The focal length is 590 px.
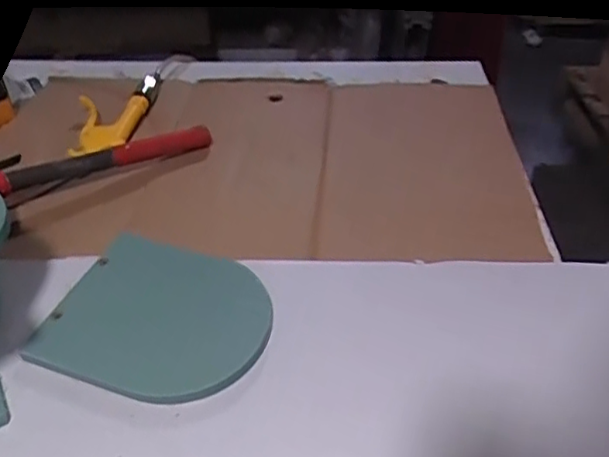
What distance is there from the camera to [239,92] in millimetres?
812

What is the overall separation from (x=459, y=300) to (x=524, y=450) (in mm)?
138

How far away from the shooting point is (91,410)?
0.432m

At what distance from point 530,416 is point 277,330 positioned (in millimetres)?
201

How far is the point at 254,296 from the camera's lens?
0.509 metres

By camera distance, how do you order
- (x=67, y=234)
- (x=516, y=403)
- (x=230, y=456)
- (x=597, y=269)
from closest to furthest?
1. (x=230, y=456)
2. (x=516, y=403)
3. (x=597, y=269)
4. (x=67, y=234)

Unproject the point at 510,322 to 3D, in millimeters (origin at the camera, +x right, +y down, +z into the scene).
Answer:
(174, 79, 499)

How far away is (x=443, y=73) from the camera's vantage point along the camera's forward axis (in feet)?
3.279

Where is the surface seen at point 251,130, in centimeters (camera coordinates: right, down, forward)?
(-6.5, -12.0, 72.3)

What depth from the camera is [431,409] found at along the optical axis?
0.435 metres

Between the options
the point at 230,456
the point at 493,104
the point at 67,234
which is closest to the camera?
the point at 230,456

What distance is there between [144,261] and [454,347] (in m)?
0.277

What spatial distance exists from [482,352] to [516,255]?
20.2cm

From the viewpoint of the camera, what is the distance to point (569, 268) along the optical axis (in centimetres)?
51.4

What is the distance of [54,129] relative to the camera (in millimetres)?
759

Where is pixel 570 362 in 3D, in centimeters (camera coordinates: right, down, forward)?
(21.2, 10.7, 47.1)

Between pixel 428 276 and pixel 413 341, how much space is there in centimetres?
6.6

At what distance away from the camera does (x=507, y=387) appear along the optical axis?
17.90 inches

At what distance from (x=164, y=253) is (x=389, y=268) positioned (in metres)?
0.201

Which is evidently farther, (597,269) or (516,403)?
(597,269)

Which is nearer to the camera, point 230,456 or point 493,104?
point 230,456

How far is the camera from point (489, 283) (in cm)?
52.1

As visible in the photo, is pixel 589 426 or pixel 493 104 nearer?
pixel 589 426
